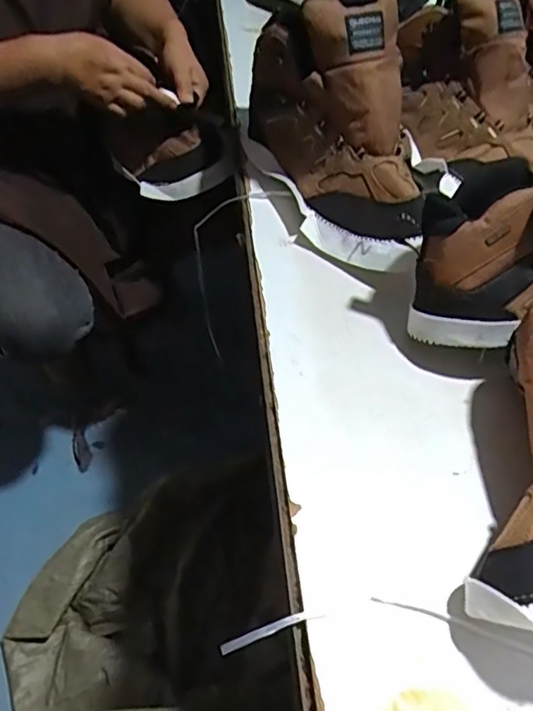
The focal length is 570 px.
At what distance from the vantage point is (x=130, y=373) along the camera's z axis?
1392 mm

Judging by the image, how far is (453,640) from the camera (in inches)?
13.74

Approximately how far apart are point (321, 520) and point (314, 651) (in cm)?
8.4

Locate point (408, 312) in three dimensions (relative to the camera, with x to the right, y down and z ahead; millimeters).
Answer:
(122, -37, 488)

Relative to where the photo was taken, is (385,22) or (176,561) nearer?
(385,22)

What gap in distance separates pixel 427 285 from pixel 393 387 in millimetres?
88

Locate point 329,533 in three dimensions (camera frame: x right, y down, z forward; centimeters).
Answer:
(4.3, 12.2, 38.7)

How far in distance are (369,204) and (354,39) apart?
0.464ft

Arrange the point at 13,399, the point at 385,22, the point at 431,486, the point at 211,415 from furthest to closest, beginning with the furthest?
the point at 13,399 > the point at 211,415 > the point at 385,22 > the point at 431,486

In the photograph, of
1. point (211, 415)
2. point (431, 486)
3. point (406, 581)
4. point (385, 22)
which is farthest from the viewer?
point (211, 415)

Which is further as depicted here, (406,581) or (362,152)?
(362,152)

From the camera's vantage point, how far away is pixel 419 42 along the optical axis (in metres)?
0.589

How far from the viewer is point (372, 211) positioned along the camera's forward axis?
20.76 inches

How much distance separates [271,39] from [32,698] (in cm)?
102.1

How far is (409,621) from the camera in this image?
353 mm

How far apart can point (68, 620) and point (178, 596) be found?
20.8cm

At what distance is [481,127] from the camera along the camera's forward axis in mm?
575

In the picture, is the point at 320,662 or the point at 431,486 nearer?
the point at 320,662

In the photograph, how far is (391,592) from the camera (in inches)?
14.26

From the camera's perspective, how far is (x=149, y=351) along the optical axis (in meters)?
1.334

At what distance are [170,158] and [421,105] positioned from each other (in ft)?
1.288

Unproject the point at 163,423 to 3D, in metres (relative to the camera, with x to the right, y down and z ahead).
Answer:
(-0.224, 0.148, 1.233)

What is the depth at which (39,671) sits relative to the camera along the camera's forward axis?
947 mm
